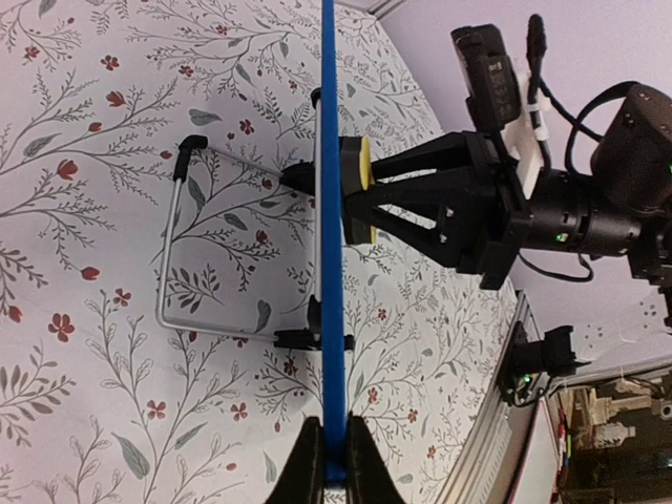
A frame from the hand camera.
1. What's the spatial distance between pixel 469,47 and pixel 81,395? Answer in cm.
about 28.2 cm
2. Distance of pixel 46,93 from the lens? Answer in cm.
about 18.8 cm
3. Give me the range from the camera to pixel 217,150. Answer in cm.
about 28.7 cm
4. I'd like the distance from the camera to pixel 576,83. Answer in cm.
about 53.1 cm
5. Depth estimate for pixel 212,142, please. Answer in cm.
about 28.7 cm
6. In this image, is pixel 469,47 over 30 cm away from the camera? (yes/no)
no
